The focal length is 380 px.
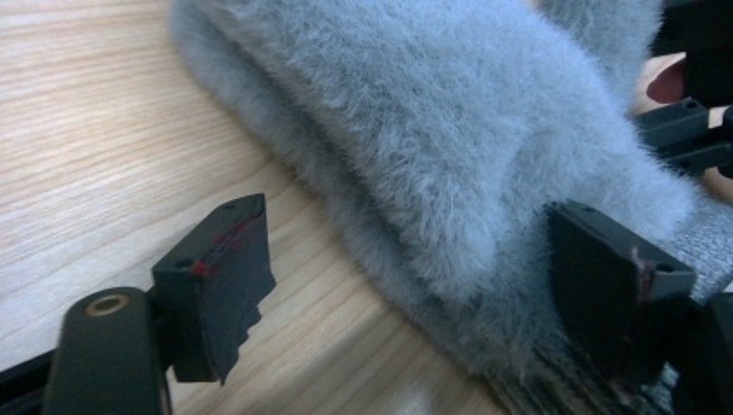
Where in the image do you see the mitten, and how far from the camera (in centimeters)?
(415, 137), 8.2 centimeters

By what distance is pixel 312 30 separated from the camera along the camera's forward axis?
8.2 cm

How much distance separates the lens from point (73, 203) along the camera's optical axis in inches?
3.90

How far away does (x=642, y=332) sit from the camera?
67 millimetres

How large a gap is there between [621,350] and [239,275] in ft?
0.245

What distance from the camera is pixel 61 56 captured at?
11.7cm

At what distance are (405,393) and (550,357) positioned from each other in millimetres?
41

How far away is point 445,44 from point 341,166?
0.037 metres

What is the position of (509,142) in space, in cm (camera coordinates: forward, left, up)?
(8.6, -3.3, 1.5)

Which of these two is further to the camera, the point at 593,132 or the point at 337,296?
the point at 337,296

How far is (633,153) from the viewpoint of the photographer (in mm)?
92

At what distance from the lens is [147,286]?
9.6 cm

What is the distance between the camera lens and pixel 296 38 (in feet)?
0.268

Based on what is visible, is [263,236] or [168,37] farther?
[168,37]

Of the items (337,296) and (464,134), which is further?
(337,296)

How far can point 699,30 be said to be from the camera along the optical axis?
0.137m

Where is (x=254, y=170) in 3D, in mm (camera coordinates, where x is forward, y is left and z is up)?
(120, 36, 12)
